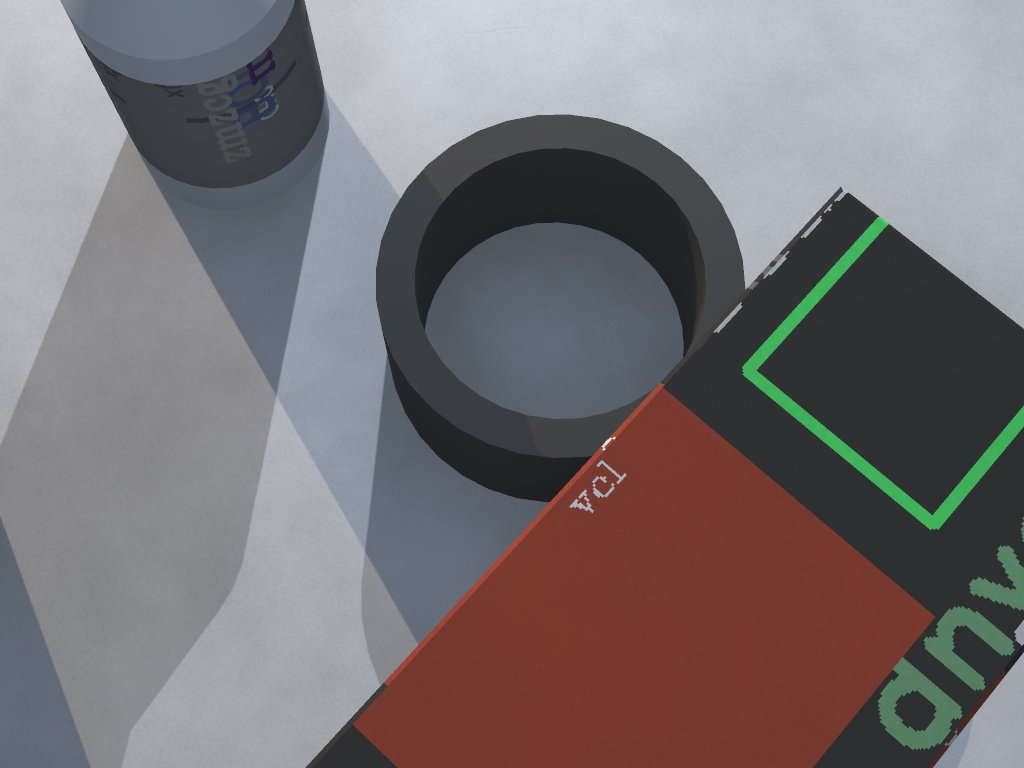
From the viewpoint of this photo, the point at column 781, row 245 is 43 centimetres away.
Of the point at column 694, row 143 and the point at column 535, row 636, the more distant from the viewpoint is the point at column 694, row 143.
The actual distance between the point at column 324, row 391 and the point at column 761, row 25 is close to 18 centimetres.
